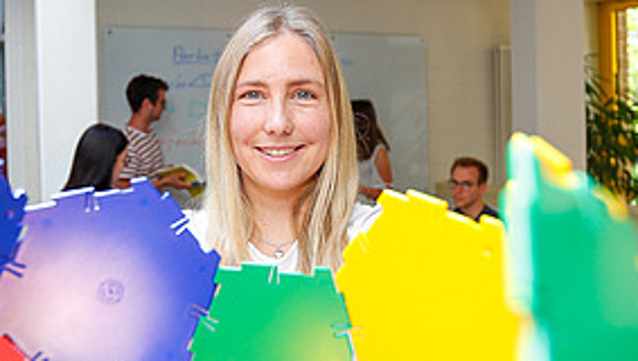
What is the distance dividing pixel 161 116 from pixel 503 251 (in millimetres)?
4189

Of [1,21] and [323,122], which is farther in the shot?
[1,21]

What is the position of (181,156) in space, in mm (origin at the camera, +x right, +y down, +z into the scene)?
(-928, -167, 4540)

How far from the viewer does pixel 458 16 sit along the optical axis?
5619mm

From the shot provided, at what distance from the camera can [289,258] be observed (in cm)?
110

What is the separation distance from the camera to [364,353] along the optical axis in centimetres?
43

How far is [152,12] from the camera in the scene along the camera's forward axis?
4.45 meters

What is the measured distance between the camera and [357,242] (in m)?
0.45

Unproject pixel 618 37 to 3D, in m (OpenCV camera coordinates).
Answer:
(2.80, -1.36, 6.49)

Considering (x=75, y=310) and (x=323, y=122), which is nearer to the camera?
(x=75, y=310)

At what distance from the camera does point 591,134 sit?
17.9 ft

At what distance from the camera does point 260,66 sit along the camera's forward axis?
3.28 ft

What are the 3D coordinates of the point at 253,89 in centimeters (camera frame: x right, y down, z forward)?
(-10, -14, 101)

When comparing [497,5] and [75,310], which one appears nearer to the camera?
[75,310]

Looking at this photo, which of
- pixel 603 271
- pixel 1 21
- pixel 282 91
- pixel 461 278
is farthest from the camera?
pixel 1 21

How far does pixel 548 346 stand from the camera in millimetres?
267

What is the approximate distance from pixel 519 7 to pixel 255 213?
3.54 metres

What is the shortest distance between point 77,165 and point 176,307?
222cm

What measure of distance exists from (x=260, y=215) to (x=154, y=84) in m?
3.10

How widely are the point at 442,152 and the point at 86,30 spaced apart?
11.2 feet

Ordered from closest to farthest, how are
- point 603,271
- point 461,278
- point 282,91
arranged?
point 603,271 → point 461,278 → point 282,91

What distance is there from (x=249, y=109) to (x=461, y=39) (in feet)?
16.2

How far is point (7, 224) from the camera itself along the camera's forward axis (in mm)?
396
